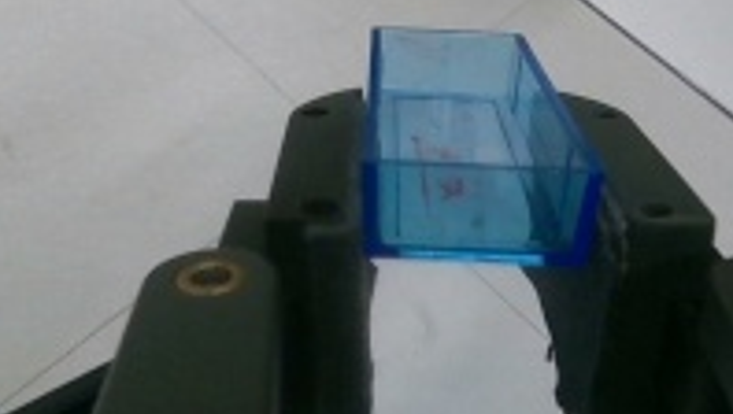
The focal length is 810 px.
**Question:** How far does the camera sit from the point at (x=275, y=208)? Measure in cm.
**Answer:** ~8.8 centimeters.

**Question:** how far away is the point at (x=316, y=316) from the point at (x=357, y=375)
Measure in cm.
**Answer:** ~0.8 centimeters.

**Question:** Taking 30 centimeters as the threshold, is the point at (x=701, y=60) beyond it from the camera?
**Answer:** No.

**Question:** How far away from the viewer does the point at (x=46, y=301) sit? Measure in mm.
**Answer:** ~174 millimeters.

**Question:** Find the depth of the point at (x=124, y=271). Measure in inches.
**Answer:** ~7.1 inches.

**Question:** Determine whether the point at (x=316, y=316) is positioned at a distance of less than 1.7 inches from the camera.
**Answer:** No.

